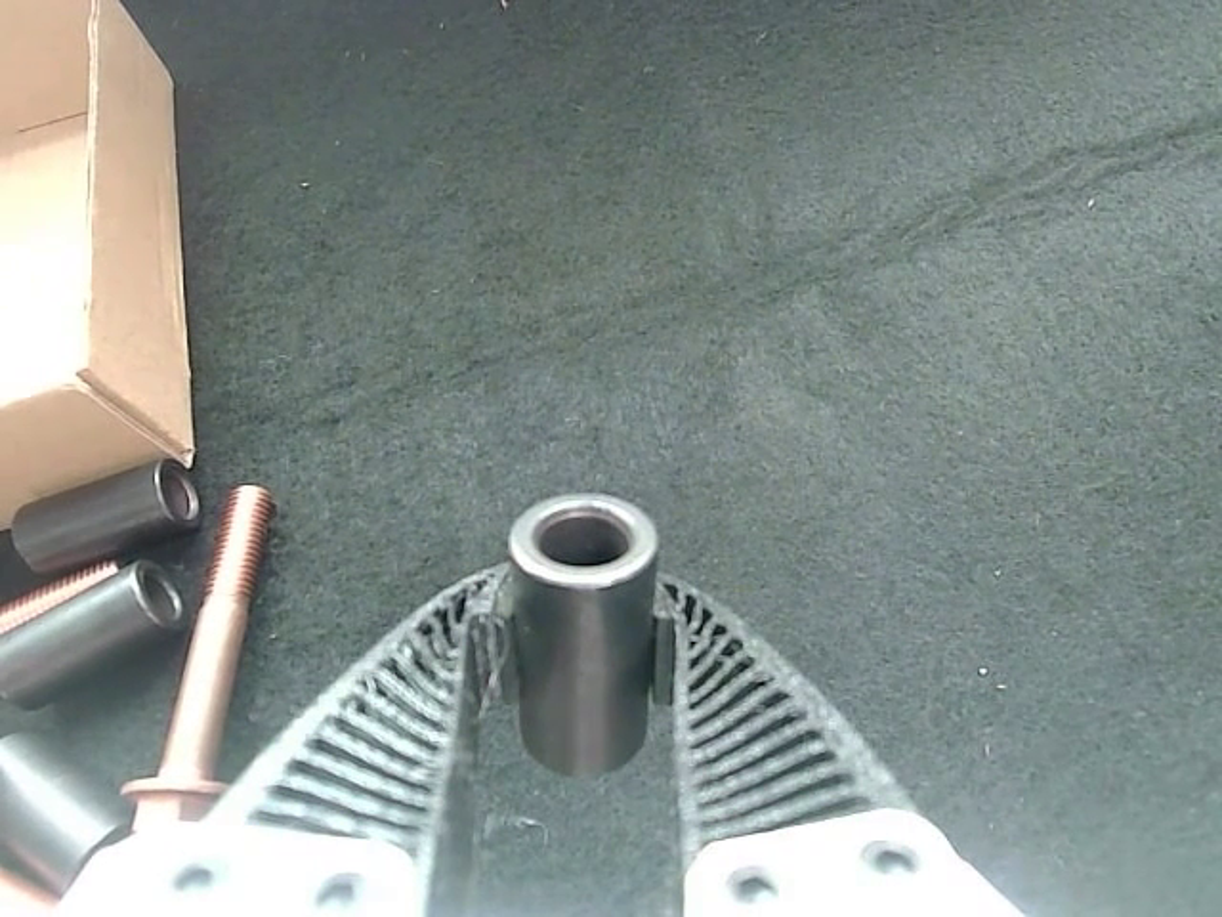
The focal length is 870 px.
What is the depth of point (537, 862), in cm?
16.6
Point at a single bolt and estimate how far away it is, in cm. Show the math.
Pixel: (212, 631)
Opposite edges: (161, 822), (274, 504)
Apparent size = √((274 − 161)² + (822 − 504)²) = 337 px
True size ≈ 7.1 cm
Depth = focal length × true size / apparent size = 870 × 7.1 / 337 = 18.3 cm
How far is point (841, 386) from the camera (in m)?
0.20
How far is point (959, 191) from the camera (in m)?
0.22
